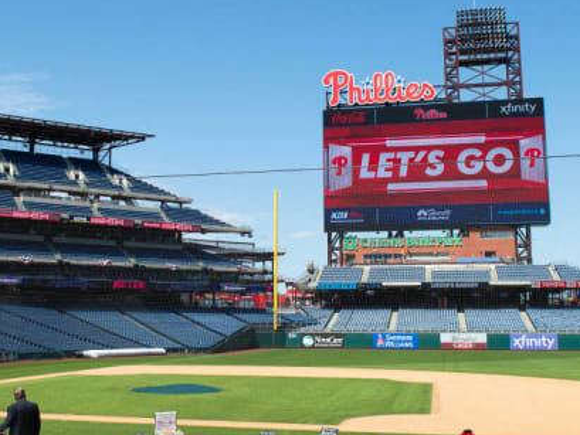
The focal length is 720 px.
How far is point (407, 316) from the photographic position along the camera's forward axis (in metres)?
66.8

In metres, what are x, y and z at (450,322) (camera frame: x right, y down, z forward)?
(14.05, 9.24, 64.62)

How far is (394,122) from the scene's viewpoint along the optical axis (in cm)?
6543

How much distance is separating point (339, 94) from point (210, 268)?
66.3ft

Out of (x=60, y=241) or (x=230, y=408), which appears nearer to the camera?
(x=230, y=408)

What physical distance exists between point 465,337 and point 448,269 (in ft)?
38.7

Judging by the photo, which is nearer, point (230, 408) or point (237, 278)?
point (230, 408)

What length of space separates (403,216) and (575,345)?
56.7 feet

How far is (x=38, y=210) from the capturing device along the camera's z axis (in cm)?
5840

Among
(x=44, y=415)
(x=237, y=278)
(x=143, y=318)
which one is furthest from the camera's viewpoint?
(x=237, y=278)

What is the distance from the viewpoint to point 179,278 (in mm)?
66065

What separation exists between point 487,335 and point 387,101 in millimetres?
22687

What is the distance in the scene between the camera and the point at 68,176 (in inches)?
2564

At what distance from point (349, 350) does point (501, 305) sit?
60.6ft

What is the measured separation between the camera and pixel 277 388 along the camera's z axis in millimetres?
28889

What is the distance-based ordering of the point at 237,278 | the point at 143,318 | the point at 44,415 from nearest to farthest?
1. the point at 44,415
2. the point at 143,318
3. the point at 237,278

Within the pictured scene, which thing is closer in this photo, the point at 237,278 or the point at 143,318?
the point at 143,318

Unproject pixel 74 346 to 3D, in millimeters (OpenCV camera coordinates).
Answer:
(-14943, 8946, 49375)

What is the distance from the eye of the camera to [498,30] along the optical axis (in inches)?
2681

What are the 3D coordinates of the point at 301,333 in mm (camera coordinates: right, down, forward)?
(919, 9745, 60784)

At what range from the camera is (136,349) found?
167 feet

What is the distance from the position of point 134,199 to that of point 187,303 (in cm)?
1168

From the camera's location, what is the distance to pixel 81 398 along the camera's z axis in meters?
25.3
